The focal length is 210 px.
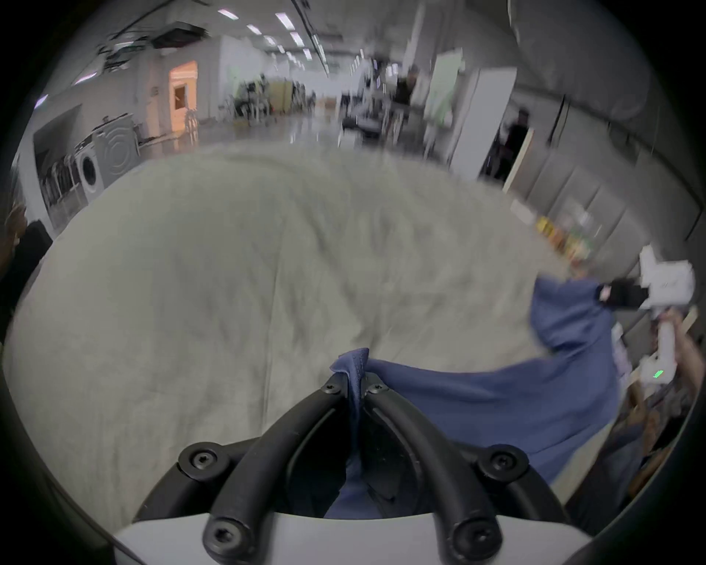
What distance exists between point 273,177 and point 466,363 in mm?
516

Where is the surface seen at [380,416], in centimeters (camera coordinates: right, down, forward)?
(1.1, 5.2, 7.1)

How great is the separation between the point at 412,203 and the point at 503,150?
393.1 cm

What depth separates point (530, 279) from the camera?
1.223 feet

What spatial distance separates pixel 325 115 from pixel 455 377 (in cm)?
697.1

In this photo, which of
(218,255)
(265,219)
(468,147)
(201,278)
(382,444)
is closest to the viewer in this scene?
(382,444)

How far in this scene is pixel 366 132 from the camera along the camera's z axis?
3.077 metres

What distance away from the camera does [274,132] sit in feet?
10.255

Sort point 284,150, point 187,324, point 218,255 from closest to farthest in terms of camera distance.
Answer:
point 187,324, point 218,255, point 284,150

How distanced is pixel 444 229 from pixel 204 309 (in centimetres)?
43.6

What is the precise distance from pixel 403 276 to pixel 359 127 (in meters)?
3.817

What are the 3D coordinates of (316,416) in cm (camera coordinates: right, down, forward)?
(-1.4, 5.1, 6.9)

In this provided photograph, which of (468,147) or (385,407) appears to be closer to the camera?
(385,407)

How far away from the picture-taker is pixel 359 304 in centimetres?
23.9

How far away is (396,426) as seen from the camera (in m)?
0.064

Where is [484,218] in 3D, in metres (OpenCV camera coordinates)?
(0.383, -0.190, 0.519)

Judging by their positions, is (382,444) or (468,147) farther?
(468,147)

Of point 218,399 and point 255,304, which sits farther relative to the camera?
point 255,304

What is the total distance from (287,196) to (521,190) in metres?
1.169

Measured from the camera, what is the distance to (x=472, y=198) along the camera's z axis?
629mm

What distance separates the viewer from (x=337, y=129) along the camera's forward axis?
3840 mm

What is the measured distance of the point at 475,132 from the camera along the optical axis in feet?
6.961

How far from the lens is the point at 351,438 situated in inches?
3.27
